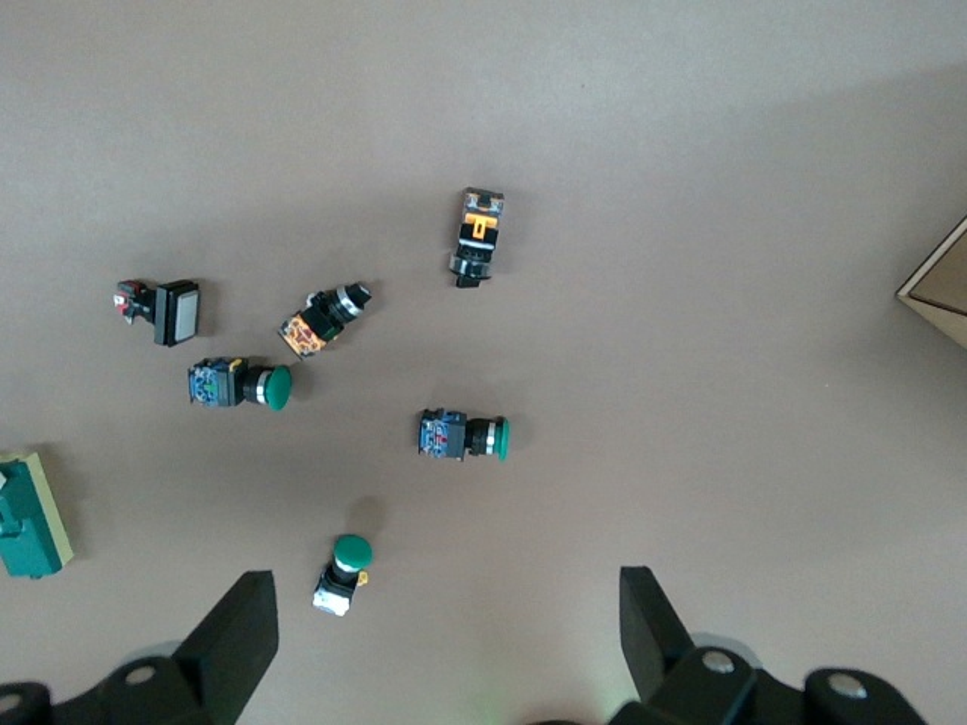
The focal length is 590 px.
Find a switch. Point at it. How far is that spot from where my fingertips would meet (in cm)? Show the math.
Where the fingertips would meet: at (448, 577), depth ≈ 16.4 cm
Switch: at (30, 521), depth ≈ 53.7 cm
Ahead = object depth − fingertip depth = 53.7 − 16.4 = 37.3 cm
Right of the fingertips ≈ -41.2 cm
Down from the fingertips ≈ 8.6 cm
Distance = √(ahead² + right² + down²) = √(37.3² + (-41.2)² + 8.6²) = 56.2 cm
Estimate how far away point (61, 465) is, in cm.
55.0
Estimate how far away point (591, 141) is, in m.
0.449
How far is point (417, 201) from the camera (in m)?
0.465
